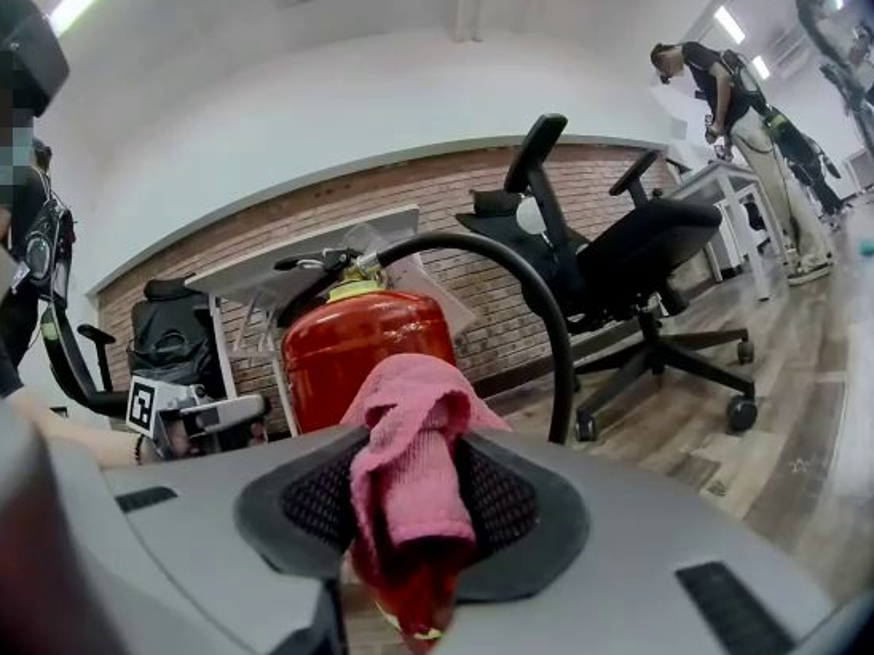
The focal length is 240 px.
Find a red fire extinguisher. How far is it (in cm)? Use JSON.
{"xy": [367, 322], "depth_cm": 13.3}
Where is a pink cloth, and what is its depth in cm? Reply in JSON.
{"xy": [417, 405], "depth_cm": 9.5}
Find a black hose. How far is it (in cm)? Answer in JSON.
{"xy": [488, 249], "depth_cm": 15.9}
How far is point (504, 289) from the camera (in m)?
1.244
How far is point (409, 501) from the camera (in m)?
0.079
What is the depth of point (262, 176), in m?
1.252
